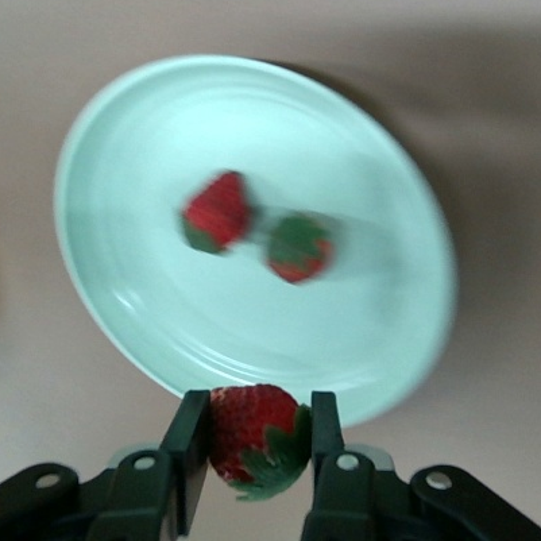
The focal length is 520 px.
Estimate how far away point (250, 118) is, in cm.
23.4
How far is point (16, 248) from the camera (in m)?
0.327
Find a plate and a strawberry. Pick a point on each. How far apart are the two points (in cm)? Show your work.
Plate: pixel (198, 319), depth ≈ 29.4 cm
Strawberry: pixel (262, 429), depth ≈ 14.4 cm
Offset in the image plane ≈ 4.4 cm
Depth offset = 29.4 − 14.4 = 15.0 cm
Distance = √(offset in the image plane² + depth offset²) = √(4.4² + 15.0²) = 15.6 cm
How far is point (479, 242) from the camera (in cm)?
23.0
